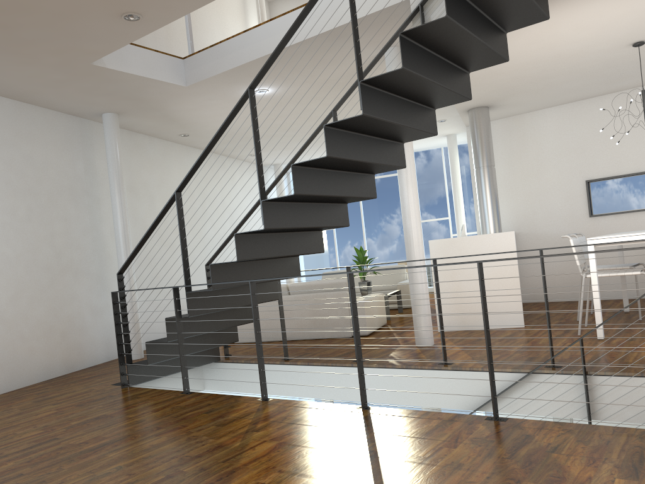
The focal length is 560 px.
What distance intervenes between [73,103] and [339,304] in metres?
3.04

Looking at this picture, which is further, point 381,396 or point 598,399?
point 381,396

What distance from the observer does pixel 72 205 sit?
5.25 metres

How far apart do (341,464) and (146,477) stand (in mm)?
787

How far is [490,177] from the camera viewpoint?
5.92m

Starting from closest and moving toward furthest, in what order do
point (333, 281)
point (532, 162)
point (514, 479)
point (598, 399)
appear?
point (514, 479) → point (598, 399) → point (333, 281) → point (532, 162)

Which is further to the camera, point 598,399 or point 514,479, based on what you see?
point 598,399

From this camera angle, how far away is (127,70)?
440cm

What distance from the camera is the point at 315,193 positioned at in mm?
3268

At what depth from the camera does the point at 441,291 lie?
5098 millimetres

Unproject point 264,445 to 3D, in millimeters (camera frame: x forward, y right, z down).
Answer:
(2469, -258, 834)

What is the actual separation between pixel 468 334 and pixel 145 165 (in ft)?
13.2

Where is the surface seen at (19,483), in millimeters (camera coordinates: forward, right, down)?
(2321, -1258, 941)

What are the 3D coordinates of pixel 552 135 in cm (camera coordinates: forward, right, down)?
(631, 260, -136)

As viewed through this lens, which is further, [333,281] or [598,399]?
[333,281]

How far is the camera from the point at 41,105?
498 centimetres

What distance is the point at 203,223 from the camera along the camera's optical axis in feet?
24.3

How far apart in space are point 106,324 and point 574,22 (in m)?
4.78

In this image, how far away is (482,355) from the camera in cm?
387

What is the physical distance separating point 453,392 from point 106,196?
3989mm

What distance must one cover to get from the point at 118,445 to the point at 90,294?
117 inches

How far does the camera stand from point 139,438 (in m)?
2.78

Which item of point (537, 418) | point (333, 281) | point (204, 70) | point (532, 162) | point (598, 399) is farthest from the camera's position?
point (532, 162)
